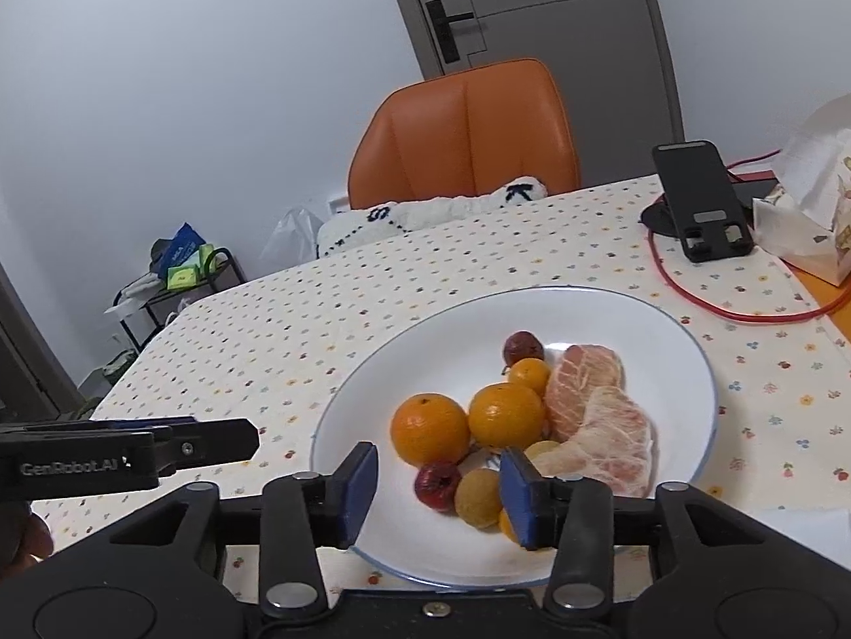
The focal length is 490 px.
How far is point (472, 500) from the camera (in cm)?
20.9
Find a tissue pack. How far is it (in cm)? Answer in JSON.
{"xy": [822, 219], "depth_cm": 25.3}
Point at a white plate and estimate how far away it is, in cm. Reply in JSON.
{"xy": [670, 324], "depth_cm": 24.2}
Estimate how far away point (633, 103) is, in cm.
153.1
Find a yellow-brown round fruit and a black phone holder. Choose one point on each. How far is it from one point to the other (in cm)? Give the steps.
Yellow-brown round fruit: pixel (477, 497), depth ≈ 20.9 cm
Black phone holder: pixel (706, 206), depth ≈ 35.5 cm
Offset across the image ≈ 27.6 cm
Depth offset = 35.5 − 20.9 = 14.6 cm
Total distance = √(offset across the image² + depth offset²) = √(27.6² + 14.6²) = 31.2 cm
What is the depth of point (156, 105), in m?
1.607
